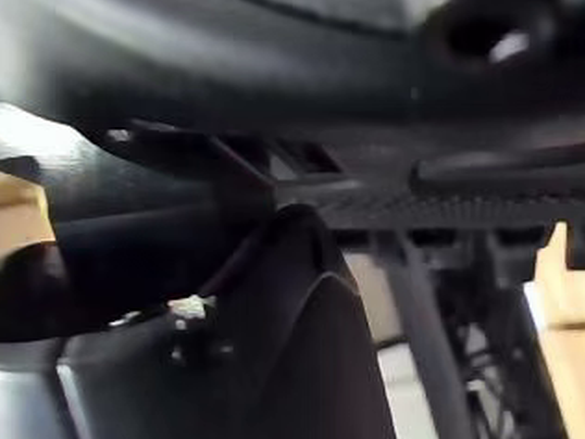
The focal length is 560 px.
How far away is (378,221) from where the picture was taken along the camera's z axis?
86 millimetres

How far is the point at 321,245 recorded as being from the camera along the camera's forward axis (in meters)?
0.078

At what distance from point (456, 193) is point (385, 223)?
0.67 inches

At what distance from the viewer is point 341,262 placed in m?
0.083

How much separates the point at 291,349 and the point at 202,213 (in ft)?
0.060

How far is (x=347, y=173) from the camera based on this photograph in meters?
0.068

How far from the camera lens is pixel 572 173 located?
61 mm

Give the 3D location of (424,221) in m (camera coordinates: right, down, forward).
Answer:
(0.020, 0.000, 0.085)

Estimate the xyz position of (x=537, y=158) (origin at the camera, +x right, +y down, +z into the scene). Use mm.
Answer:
(26, -7, 58)

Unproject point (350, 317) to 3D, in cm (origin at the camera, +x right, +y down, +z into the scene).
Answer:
(0.8, 1.4, 7.9)

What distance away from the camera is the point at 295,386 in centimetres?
6.5

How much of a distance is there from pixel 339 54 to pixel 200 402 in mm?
35

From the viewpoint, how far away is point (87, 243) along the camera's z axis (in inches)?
2.90

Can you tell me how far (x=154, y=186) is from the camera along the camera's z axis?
7.1cm

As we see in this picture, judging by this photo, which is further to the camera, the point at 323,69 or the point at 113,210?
the point at 113,210

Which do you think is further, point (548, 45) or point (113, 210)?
point (113, 210)

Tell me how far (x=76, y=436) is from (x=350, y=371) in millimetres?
34

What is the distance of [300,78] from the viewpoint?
2.04 inches
